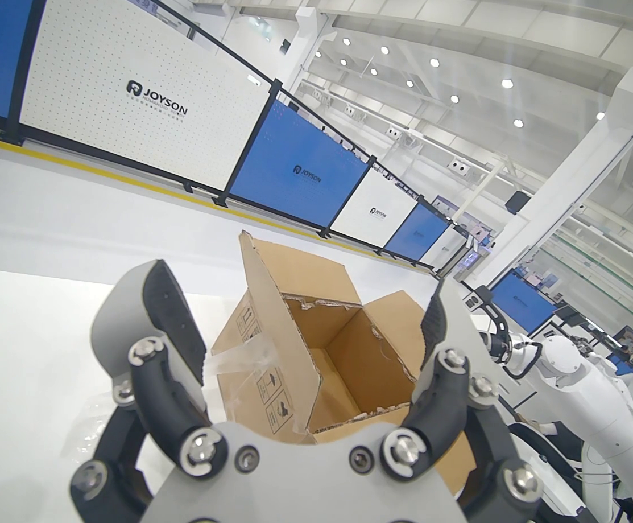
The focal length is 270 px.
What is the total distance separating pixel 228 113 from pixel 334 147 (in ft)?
3.770

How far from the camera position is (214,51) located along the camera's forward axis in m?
1.854

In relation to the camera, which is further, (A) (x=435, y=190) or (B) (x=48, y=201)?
(A) (x=435, y=190)

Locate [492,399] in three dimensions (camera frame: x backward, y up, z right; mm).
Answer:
(-105, -54, 69)

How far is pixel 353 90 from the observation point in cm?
969.2

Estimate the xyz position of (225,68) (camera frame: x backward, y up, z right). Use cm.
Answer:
(-193.2, 141.3, -66.5)

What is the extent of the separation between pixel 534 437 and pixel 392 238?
10.527 ft

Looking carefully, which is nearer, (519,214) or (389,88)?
(519,214)

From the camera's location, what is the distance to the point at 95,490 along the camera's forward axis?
7.8 cm

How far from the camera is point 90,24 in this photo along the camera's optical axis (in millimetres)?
1415

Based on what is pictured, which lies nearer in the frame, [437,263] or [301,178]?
[301,178]

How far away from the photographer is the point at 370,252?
4.425 metres

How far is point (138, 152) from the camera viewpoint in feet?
6.498

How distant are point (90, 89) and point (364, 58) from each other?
1023.6cm

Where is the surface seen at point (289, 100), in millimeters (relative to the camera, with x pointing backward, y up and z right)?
(-2505, 1491, -253)

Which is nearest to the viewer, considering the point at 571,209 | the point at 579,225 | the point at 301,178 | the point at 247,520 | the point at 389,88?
the point at 247,520

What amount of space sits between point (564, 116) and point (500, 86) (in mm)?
1865

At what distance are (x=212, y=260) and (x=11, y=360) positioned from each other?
154.9 centimetres

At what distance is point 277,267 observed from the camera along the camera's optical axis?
516 millimetres

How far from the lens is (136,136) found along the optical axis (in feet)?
6.263

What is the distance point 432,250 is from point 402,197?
1956 mm

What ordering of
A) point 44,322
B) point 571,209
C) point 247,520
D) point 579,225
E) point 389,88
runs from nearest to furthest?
point 247,520, point 44,322, point 571,209, point 579,225, point 389,88

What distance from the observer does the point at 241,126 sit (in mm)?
2257
